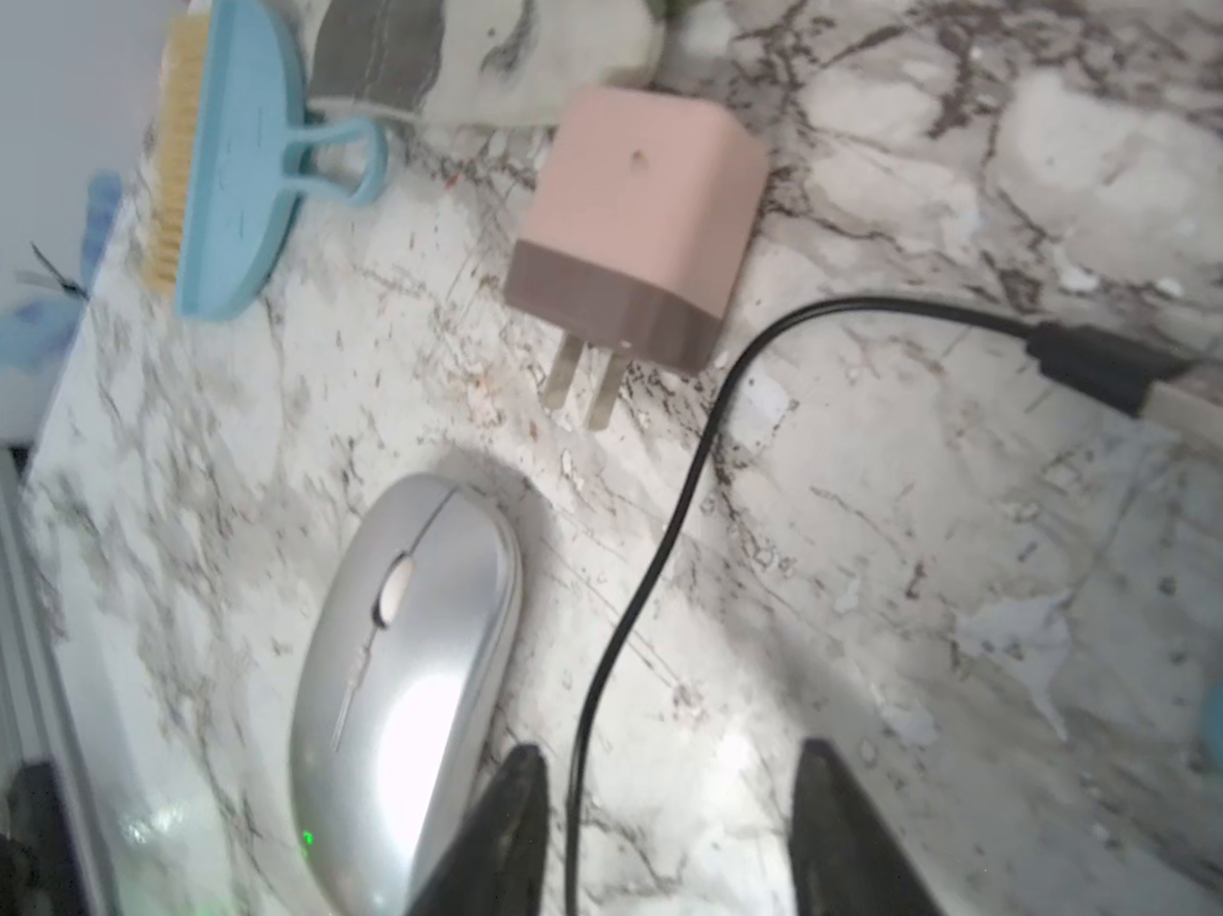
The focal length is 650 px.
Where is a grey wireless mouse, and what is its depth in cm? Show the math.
Position in the image: (414, 631)
Edge pixels: (336, 906), (455, 486)
Size in pixels = √((455 - 336)² + (906 - 486)²) = 437 px
Actual size ≈ 10.5 cm
Distance = focal length × actual size / size in pixels = 650 × 10.5 / 437 = 15.6 cm
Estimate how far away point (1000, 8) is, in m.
0.11
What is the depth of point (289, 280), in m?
0.23
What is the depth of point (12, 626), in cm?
34.9
